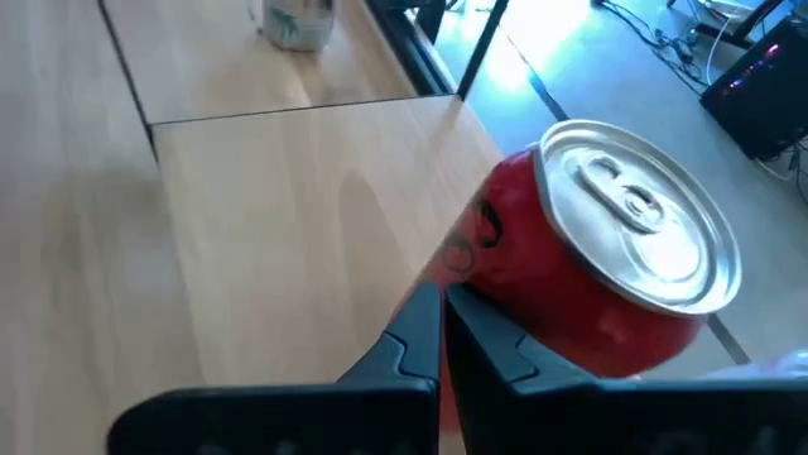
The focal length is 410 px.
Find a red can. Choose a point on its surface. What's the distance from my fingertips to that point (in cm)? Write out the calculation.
Where the fingertips would meet: at (451, 298), depth ≈ 10.9 cm
Red can: at (590, 239), depth ≈ 8.4 cm
Ahead = object depth − fingertip depth = 8.4 − 10.9 = -2.5 cm
Right of the fingertips ≈ 2.6 cm
Down from the fingertips ≈ -1.6 cm
Distance = √(ahead² + right² + down²) = √((-2.5)² + 2.6² + (-1.6)²) = 3.9 cm
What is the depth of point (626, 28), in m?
2.599
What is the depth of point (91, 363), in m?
0.192
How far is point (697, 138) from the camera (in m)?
2.111
